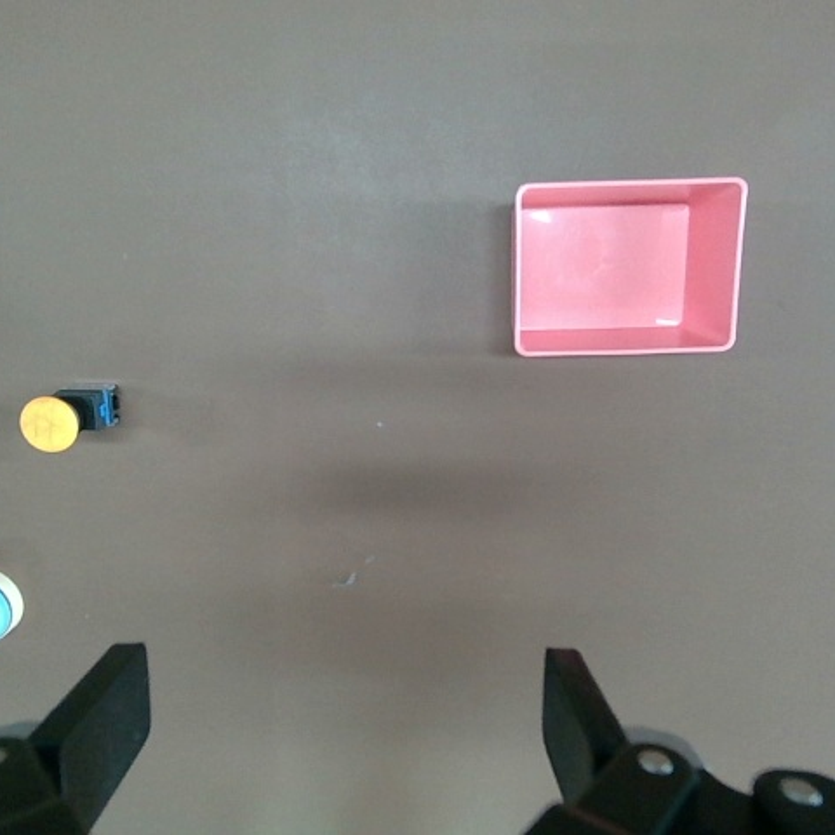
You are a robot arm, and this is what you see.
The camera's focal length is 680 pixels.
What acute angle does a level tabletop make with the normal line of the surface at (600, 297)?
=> About 89 deg
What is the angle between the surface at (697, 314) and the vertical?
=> About 7 deg
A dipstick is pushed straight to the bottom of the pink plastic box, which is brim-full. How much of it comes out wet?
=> About 5.9 centimetres
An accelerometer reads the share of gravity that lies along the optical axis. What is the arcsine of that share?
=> About 77 deg
